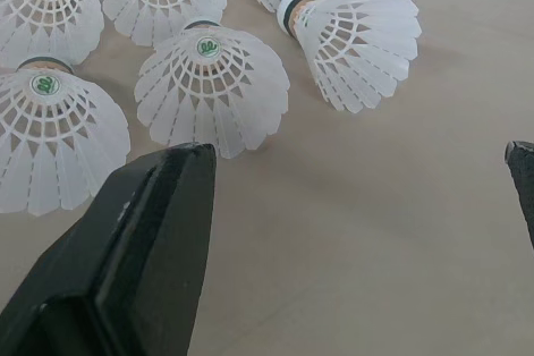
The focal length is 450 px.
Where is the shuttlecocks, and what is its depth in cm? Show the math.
Position in the image: (210, 85)
Edge pixels: (139, 73), (286, 106)
Apparent size = √((286 − 139)² + (106 − 73)²) = 151 px
Physical size ≈ 6.5 cm
Distance = focal length × physical size / apparent size = 450 × 6.5 / 151 = 19.4 cm
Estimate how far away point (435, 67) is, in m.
0.223
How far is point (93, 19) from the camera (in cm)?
23.6
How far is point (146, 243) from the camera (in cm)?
6.2
